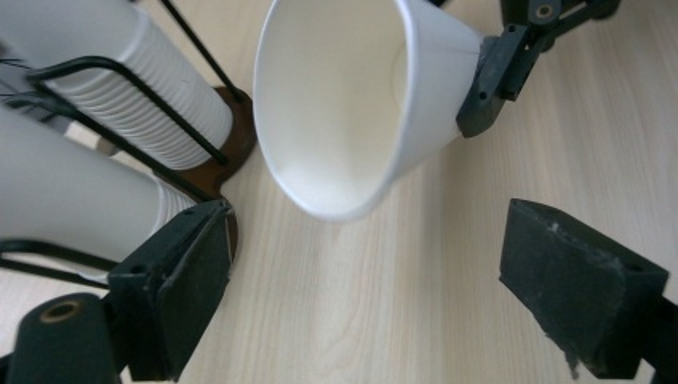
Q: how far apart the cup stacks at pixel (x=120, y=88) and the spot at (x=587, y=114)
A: 0.291 meters
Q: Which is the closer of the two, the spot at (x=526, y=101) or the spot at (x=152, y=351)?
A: the spot at (x=152, y=351)
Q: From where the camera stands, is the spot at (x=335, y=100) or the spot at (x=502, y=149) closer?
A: the spot at (x=335, y=100)
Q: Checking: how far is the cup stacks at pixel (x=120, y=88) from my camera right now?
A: 0.210 meters
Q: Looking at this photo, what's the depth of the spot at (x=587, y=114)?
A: 0.218 meters
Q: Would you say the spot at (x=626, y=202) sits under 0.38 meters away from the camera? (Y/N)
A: Y
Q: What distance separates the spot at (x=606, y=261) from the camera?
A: 0.058 meters
